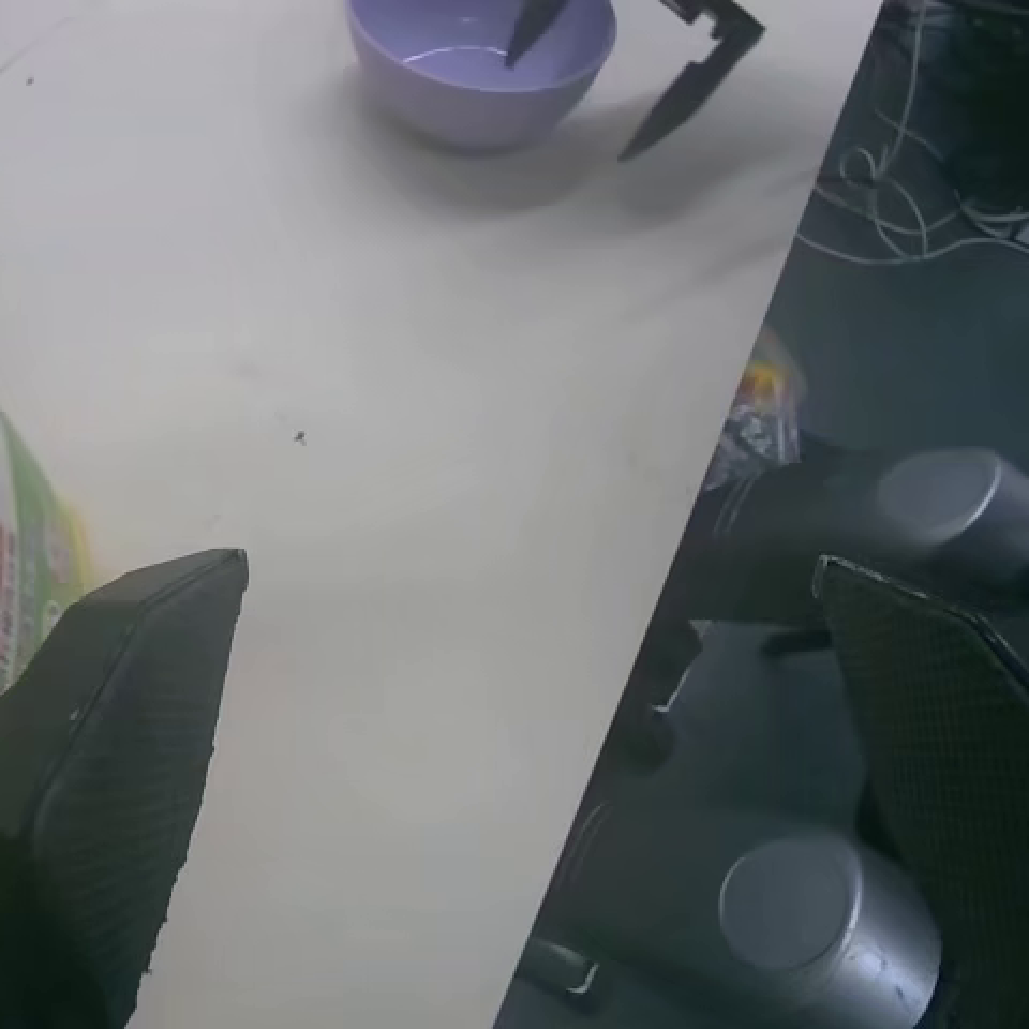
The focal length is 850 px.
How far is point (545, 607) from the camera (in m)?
0.307
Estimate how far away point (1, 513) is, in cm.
17.0
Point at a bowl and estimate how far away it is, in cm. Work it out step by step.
Pixel: (453, 86)
Edge pixels: (363, 75), (597, 75)
Apparent size = 597 - 363 = 234 px
Actual size ~ 10.4 cm
Depth = focal length * actual size / apparent size = 850 * 10.4 / 234 = 37.8 cm
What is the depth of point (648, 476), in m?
0.338
